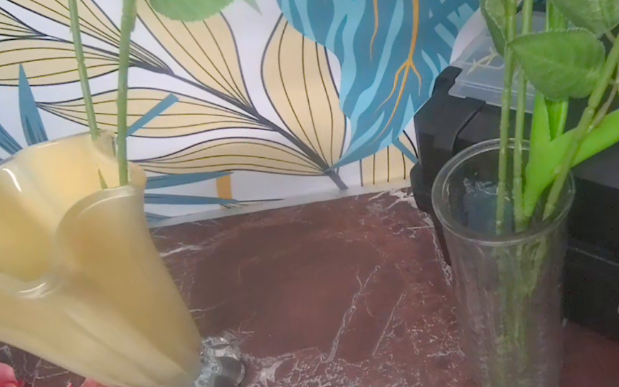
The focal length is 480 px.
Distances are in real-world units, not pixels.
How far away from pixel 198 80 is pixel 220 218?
0.164m

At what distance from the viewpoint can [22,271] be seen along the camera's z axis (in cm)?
38.3

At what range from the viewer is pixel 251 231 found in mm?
611

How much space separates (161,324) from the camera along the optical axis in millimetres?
383

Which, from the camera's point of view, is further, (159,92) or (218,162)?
(218,162)

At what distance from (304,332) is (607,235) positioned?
0.295 m

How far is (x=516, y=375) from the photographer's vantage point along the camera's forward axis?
31.6 centimetres

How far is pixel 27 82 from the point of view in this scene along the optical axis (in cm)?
60.5

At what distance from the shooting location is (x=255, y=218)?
626 millimetres

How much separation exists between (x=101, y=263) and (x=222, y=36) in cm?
28.8

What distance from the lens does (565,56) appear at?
0.655 feet

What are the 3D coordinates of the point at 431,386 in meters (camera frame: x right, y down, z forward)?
(0.105, 0.154, 0.394)

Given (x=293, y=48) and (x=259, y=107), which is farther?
(x=259, y=107)

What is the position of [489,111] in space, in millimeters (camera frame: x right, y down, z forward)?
(131, -56, 328)

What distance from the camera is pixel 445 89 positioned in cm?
36.3

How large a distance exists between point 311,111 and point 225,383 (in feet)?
0.938

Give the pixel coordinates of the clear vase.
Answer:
[506, 286]

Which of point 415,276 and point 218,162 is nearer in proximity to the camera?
point 415,276
